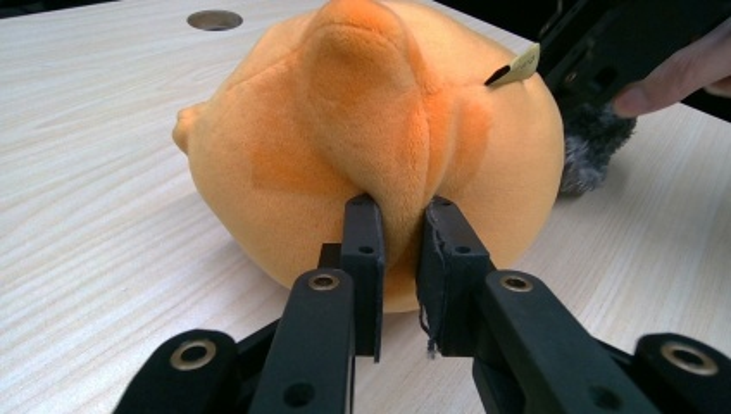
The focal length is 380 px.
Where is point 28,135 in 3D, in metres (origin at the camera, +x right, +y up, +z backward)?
(-0.198, 0.042, -0.217)

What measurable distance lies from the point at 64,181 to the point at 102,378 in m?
0.12

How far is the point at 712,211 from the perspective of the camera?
0.807 feet

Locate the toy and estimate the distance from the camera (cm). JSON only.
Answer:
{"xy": [362, 130], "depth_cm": 8.7}

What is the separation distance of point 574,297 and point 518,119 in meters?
0.13

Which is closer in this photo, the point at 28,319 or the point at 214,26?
the point at 28,319

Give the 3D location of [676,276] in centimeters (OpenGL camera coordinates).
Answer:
(17.0, -3.8, -20.3)

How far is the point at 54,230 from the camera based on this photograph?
17.5 cm

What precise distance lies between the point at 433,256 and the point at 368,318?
0.02 m

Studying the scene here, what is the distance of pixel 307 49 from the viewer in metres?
0.09

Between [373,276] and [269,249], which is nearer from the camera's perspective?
[373,276]

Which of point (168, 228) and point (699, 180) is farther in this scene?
point (699, 180)

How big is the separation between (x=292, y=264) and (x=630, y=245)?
8.01 inches

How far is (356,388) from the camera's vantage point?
0.476ft

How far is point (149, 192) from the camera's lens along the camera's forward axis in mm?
199

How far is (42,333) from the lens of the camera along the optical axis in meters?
0.14

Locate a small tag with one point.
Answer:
(521,66)

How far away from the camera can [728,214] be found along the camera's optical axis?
0.24 m

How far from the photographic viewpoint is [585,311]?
181mm
